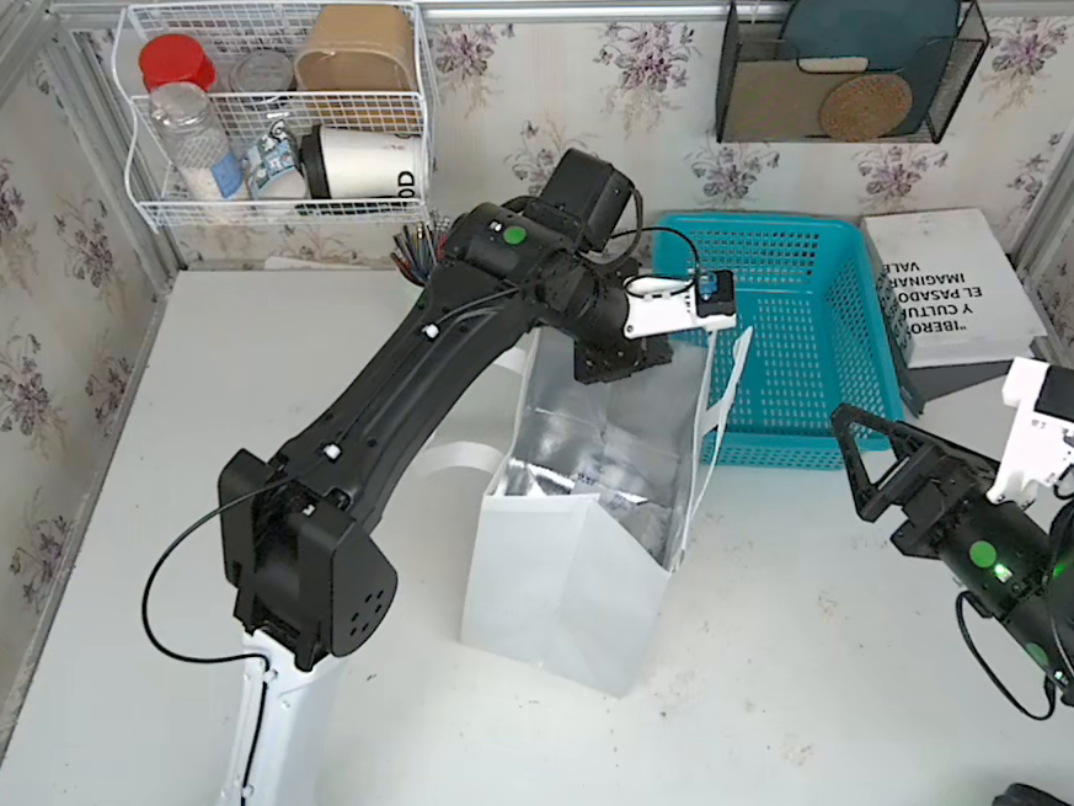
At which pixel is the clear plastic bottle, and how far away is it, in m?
(192, 145), 0.933 m
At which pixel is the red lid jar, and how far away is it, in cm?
(167, 58), 94.0 cm
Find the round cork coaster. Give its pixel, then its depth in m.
(854, 107), 0.993 m
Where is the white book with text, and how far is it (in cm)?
(957, 294), 108.7 cm
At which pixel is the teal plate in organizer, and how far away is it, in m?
(880, 28), 0.945 m
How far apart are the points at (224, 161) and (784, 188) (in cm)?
69.8
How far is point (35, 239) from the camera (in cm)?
97.6
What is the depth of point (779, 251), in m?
1.162
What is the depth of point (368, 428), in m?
0.536
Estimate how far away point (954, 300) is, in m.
1.079
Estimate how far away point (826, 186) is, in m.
1.196
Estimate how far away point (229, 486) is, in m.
0.523
